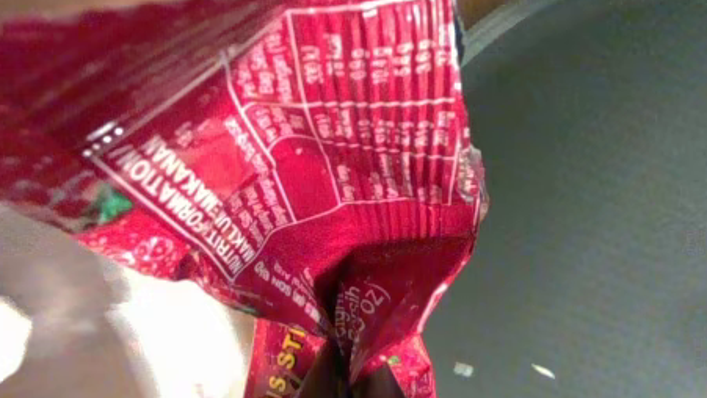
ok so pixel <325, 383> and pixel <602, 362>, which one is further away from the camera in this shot pixel <602, 362>
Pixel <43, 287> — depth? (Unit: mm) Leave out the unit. 294
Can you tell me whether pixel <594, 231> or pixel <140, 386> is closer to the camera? pixel <594, 231>
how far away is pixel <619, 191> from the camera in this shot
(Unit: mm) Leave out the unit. 246
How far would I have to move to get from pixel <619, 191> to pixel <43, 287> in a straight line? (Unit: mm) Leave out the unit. 318
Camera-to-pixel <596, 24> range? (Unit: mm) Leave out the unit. 239
